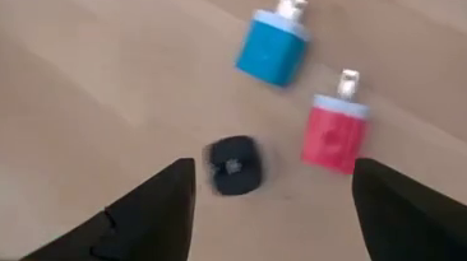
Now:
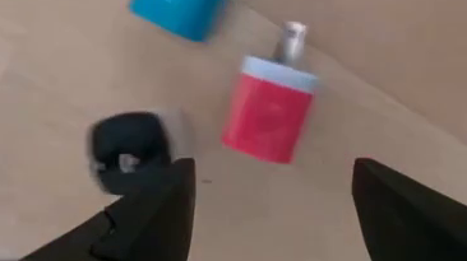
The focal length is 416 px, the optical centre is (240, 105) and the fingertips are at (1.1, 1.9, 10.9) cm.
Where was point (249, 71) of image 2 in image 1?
[316, 105]
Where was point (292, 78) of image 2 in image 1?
[348, 108]
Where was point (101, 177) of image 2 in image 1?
[215, 180]
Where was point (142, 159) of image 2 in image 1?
[242, 167]
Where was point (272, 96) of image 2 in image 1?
[333, 122]
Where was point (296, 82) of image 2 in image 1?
[351, 110]
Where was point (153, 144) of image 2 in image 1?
[250, 157]
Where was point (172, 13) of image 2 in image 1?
[265, 67]
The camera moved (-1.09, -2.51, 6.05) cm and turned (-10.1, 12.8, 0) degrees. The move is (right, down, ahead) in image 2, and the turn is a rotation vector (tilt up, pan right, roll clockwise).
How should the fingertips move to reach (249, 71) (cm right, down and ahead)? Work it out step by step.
Match in image 1: (316, 105)
Lens distortion: small
With the camera's turn undone = (316, 105) rotated by (10.1, -12.8, 0) degrees = (222, 31)
Disparity in y = 31 - 71 = -40 px
Pixels from centre = 31 - 105 = -74 px
Depth = (focal length * move down - pixels from centre * move ahead) / disparity = (416 * (-2.51) - (-74) * 6.05) / (-40) = (-1044.16 - (-447.7)) / (-40) = -596.46 / (-40) = 14.9 cm
Right of the camera = (x - centre x) * depth / focal length = (249 - 240) * 14.9 / 416 = 0.3 cm
Down from the camera = (y - centre y) * depth / focal length = (71 - 105) * 14.9 / 416 = -1.2 cm
Offset = (right, down, depth) - fingertips = (0.3, -1.2, 14.9) - (1.1, 1.9, 10.9) = (-0.8, -3.1, 4.0) cm
Between the fingers? no
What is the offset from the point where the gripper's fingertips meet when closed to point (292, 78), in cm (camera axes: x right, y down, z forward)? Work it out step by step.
Match in image 1: (348, 108)
Lens distortion: small
With the camera's turn undone = (348, 108) rotated by (10.1, -12.8, 0) degrees = (253, 35)
Disparity in y = 35 - 78 = -43 px
Pixels from centre = 35 - 105 = -70 px
Depth = (focal length * move down - pixels from centre * move ahead) / disparity = (416 * (-2.51) - (-70) * 6.05) / (-43) = (-1044.16 - (-423.5)) / (-43) = -620.66 / (-43) = 14.4 cm
Right of the camera = (x - centre x) * depth / focal length = (292 - 240) * 14.4 / 416 = 1.8 cm
Down from the camera = (y - centre y) * depth / focal length = (78 - 105) * 14.4 / 416 = -0.9 cm
Offset = (right, down, depth) - fingertips = (1.8, -0.9, 14.4) - (1.1, 1.9, 10.9) = (0.7, -2.8, 3.5) cm
Between the fingers? no
